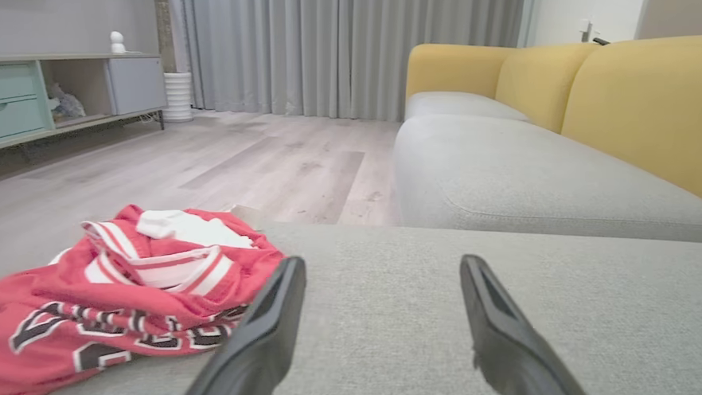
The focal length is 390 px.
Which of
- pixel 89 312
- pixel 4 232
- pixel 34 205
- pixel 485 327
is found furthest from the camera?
pixel 34 205

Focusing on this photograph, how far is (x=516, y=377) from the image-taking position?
69mm

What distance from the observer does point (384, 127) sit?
3.41 meters

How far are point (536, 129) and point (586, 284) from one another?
3.632ft

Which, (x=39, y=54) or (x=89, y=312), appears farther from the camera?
(x=39, y=54)

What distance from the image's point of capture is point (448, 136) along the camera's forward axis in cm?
111.3

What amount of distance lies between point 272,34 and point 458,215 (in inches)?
138.74

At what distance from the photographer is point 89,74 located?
2399mm

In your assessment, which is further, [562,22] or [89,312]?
[562,22]

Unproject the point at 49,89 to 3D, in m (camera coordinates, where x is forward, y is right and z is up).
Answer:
(2.265, -1.643, 0.587)

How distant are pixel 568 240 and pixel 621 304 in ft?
0.49

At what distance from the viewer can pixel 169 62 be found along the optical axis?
323.8cm

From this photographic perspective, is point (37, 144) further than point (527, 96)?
Yes

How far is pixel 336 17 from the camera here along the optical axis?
3612mm

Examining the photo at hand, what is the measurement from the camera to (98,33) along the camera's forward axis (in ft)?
8.98

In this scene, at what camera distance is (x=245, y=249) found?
301 mm

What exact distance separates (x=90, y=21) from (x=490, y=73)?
265.0 cm

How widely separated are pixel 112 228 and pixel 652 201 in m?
0.81

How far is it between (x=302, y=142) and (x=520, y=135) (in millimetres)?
1801

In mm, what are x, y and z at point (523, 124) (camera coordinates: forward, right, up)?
(1382, 621, 262)

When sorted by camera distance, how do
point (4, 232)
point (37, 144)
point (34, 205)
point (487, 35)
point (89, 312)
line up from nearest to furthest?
point (89, 312), point (4, 232), point (34, 205), point (37, 144), point (487, 35)

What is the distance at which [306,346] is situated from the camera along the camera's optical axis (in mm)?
254

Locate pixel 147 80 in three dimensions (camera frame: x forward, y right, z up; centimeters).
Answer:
(269.6, -131.5, 75.8)
